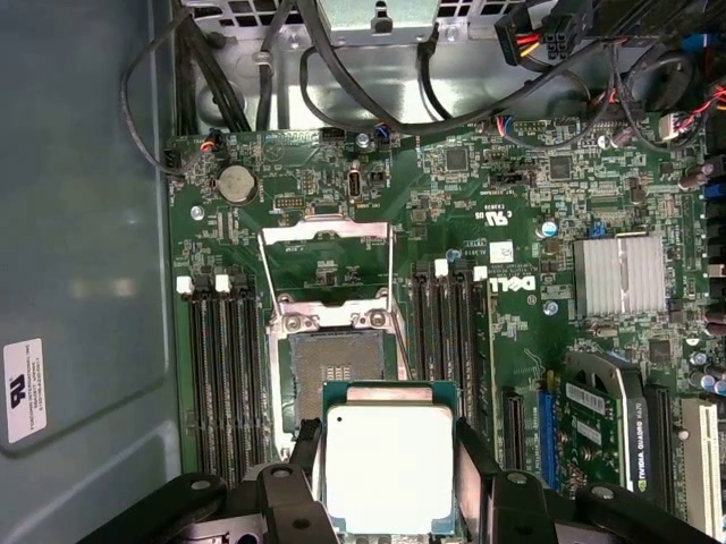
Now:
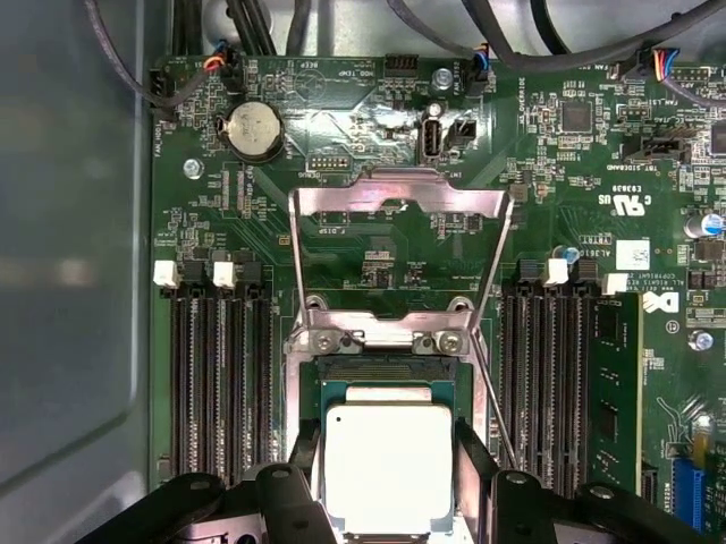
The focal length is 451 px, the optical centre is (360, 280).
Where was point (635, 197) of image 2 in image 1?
[500, 212]
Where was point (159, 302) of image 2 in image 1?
[180, 304]
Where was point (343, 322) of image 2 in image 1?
[304, 310]
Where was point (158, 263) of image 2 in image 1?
[178, 278]
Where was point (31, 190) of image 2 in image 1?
[107, 241]
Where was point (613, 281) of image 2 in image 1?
[478, 271]
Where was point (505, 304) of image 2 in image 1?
[414, 291]
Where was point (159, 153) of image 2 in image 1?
[173, 203]
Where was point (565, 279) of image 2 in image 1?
[447, 272]
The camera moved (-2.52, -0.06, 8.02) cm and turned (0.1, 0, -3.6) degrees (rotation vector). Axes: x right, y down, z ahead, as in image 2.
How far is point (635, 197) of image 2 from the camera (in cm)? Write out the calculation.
In image 1: (500, 212)
Lens distortion: small
Without the rotation = (500, 212) rotated by (-0.1, 0, 3.6) degrees = (504, 222)
Disparity in x = 504 - 635 = -131 px
Pixels from centre = 504 - 360 = 144 px
Depth = (focal length × move right - pixels from centre × move ahead) / disparity = (451 × (-2.52) - 144 × 8.02) / (-131) = (-1136.52 - 1154.88) / (-131) = -2291.4 / (-131) = 17.5 cm
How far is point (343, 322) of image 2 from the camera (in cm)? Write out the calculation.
In image 1: (304, 310)
Lens distortion: small
Without the rotation = (304, 310) rotated by (-0.1, 0, 3.6) degrees = (302, 307)
Disparity in x = 302 - 343 = -41 px
Pixels from centre = 302 - 360 = -58 px
Depth = (focal length × move right - pixels from centre × move ahead) / disparity = (451 × (-2.52) - (-58) × 8.02) / (-41) = (-1136.52 - (-465.16)) / (-41) = -671.36 / (-41) = 16.4 cm
